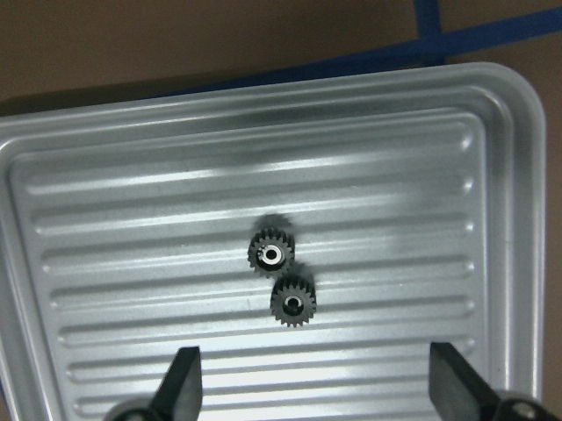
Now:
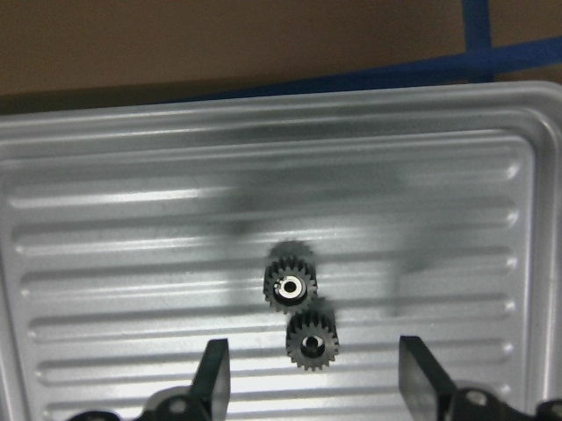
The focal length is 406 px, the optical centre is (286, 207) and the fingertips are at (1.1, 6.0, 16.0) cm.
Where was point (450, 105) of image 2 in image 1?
[405, 88]
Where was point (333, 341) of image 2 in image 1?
[310, 300]
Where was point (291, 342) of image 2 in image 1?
[274, 302]
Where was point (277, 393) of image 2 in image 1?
[267, 349]
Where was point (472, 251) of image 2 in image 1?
[433, 217]
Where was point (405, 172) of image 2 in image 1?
[368, 149]
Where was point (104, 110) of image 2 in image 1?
[103, 106]
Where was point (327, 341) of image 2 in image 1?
[305, 300]
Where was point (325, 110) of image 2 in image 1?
[295, 97]
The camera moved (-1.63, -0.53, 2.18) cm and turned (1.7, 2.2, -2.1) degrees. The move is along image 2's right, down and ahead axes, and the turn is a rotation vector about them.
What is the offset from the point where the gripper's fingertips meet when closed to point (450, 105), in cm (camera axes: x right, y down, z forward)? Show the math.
Match in image 1: (405, 88)
Lens distortion: small
With the camera's turn undone = (405, 88) rotated by (-1.7, -2.2, 2.1) degrees = (391, 106)
Shift in x = 391 − 450 = -59 px
Pixels from centre = 391 − 286 = 105 px
Depth = (focal length × move right − pixels from centre × move ahead) ÷ shift = (406 × (-1.63) − 105 × 2.18) ÷ (-59) = (-661.78 − 228.9) ÷ (-59) = -890.68 ÷ (-59) = 15.1 cm
Right of the camera = (x − centre x) × depth ÷ focal length = (450 − 286) × 15.1 ÷ 406 = 6.1 cm
Down from the camera = (y − centre y) × depth ÷ focal length = (105 − 207) × 15.1 ÷ 406 = -3.8 cm
Offset = (right, down, depth) − fingertips = (6.1, -3.8, 15.1) − (1.1, 6.0, 16.0) = (5.0, -9.8, -0.9) cm
Between the fingers? no
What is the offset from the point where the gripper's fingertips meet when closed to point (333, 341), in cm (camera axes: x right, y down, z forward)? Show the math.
Match in image 1: (310, 300)
Lens distortion: small
With the camera's turn undone = (310, 300) rotated by (-1.7, -2.2, 2.1) degrees = (291, 313)
Shift in x = 291 − 333 = -42 px
Pixels from centre = 291 − 286 = 5 px
Depth = (focal length × move right − pixels from centre × move ahead) ÷ shift = (406 × (-1.63) − 5 × 2.18) ÷ (-42) = (-661.78 − 10.9) ÷ (-42) = -672.68 ÷ (-42) = 16.0 cm
Right of the camera = (x − centre x) × depth ÷ focal length = (333 − 286) × 16.0 ÷ 406 = 1.9 cm
Down from the camera = (y − centre y) × depth ÷ focal length = (341 − 207) × 16.0 ÷ 406 = 5.3 cm
Offset = (right, down, depth) − fingertips = (1.9, 5.3, 16.0) − (1.1, 6.0, 16.0) = (0.8, -0.7, 0.0) cm
Between the fingers? yes
